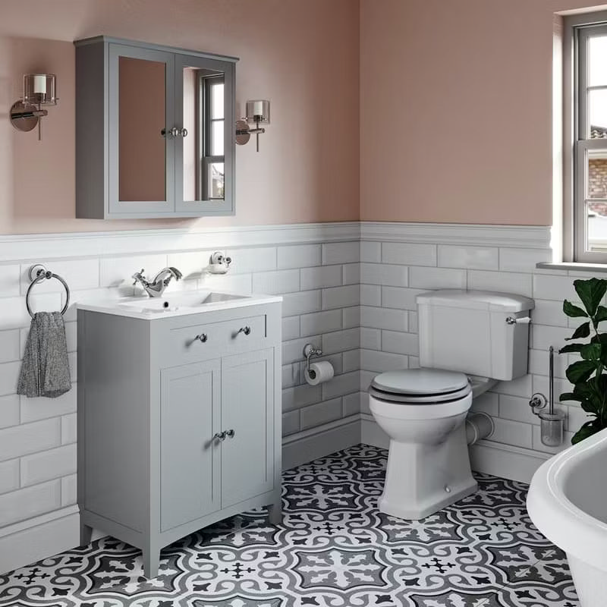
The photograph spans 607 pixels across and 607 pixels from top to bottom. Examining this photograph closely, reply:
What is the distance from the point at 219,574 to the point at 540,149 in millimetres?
2397

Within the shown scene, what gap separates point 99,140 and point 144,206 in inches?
12.1

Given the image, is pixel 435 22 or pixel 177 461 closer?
pixel 177 461

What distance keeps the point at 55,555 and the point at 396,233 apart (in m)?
2.34

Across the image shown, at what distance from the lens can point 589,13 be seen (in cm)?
389

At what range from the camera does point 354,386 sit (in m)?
4.70

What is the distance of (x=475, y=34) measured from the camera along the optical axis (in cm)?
414

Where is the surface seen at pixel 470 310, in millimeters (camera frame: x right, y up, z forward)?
(791, -34, 4020)

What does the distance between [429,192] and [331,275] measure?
0.67m

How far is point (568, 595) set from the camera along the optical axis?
9.68ft

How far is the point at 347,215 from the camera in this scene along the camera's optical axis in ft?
15.0

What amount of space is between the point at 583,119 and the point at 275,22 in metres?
1.54

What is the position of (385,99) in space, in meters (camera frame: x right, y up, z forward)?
(0.43, 1.09, 4.52)

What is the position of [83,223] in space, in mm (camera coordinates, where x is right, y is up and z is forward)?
(-854, 311, 3293)

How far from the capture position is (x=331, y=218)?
176 inches

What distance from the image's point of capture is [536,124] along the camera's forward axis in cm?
398

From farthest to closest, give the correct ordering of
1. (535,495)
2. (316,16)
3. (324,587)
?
1. (316,16)
2. (324,587)
3. (535,495)

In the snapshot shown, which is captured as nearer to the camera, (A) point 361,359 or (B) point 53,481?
(B) point 53,481

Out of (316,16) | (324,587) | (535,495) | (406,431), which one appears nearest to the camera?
(535,495)

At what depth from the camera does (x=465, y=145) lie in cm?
423

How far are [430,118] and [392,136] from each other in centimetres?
25

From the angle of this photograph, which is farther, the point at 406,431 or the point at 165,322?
the point at 406,431

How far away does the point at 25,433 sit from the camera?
3.17 metres
